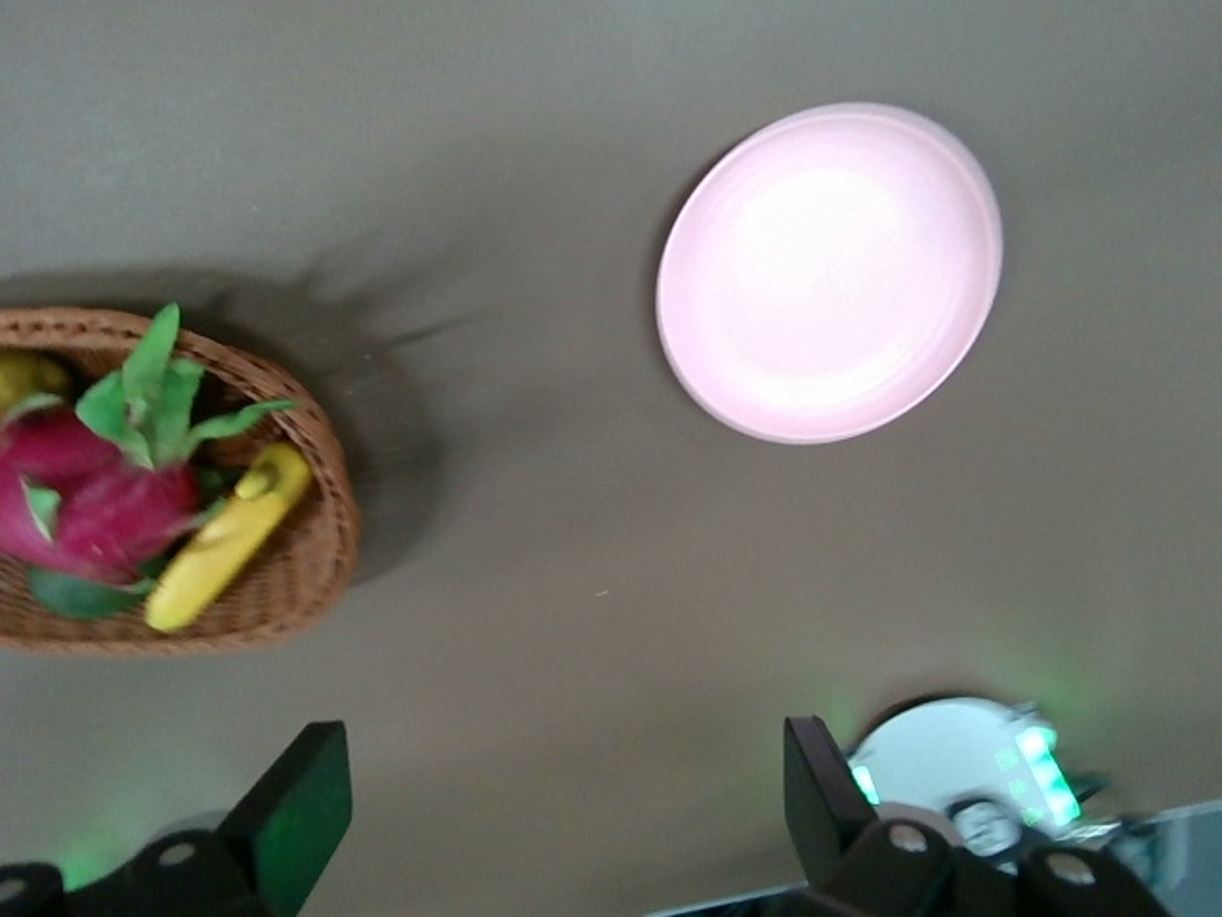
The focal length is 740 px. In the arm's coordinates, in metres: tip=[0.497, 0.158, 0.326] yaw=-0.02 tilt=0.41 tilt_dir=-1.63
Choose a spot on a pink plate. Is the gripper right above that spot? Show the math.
Pink plate: pixel (829, 276)
Going straight down, the gripper lands at: (599, 287)
Offset right in the image: about 0.138 m
Offset up in the image: about 0.009 m
Image right, in the arm's axes = (cos(yaw), sin(yaw)) = (cos(-0.02), sin(-0.02)) = (1.000, -0.020)
Image up, in the arm's axes = (-sin(yaw), cos(yaw)) = (0.020, 1.000)
Move = offset right * image right + offset up * image up = 0.138 * (1.000, -0.020) + 0.009 * (0.020, 1.000) = (0.138, 0.006) m
New position = tip + move = (0.497, 0.158) + (0.138, 0.006) = (0.635, 0.164) m
Length of the move = sqrt(0.138^2 + 0.006^2) = 0.138 m
Lined up (within 0.02 m)? 0.138 >= 0.02, so no
